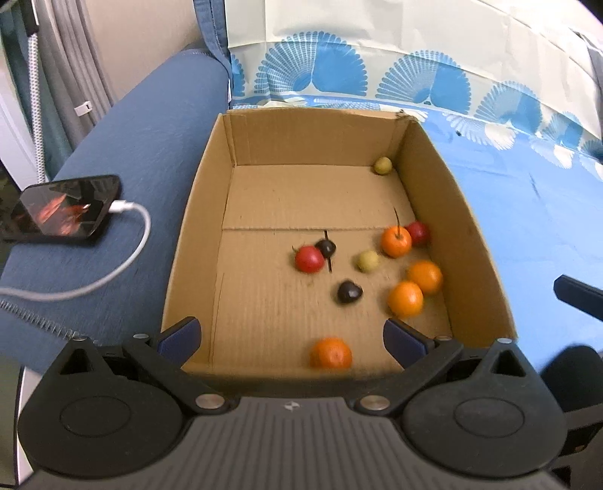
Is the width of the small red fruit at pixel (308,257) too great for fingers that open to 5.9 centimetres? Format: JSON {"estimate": false}
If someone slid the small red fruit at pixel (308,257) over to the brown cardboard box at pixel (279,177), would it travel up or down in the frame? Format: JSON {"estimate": "up"}
